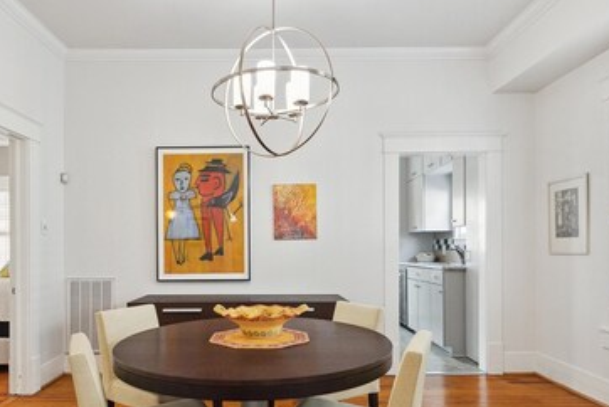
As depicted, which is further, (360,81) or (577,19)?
(360,81)

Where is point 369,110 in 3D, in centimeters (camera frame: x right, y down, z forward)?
(59, -83, 447)

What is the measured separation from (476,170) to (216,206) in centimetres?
272

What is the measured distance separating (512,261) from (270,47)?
116 inches

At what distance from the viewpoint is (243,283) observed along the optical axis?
4.24m

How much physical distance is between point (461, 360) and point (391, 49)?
10.4 ft

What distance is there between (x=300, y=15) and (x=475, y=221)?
8.71ft

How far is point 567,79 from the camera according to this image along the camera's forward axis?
410 cm

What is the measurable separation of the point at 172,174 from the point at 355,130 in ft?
5.72

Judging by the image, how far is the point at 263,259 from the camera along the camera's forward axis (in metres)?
4.27

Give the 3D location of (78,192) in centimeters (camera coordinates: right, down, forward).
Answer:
(-211, -9, 423)

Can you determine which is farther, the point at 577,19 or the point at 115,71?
the point at 115,71

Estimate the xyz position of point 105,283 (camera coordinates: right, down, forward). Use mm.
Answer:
(-1855, 750, 4127)

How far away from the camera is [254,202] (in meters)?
4.30

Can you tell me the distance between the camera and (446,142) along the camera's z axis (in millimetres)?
4447

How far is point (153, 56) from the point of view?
439 centimetres

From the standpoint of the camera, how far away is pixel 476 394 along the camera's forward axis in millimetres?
3602

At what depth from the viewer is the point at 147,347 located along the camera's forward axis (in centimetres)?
185

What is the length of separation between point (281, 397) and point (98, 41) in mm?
3875

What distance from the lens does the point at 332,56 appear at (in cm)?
449
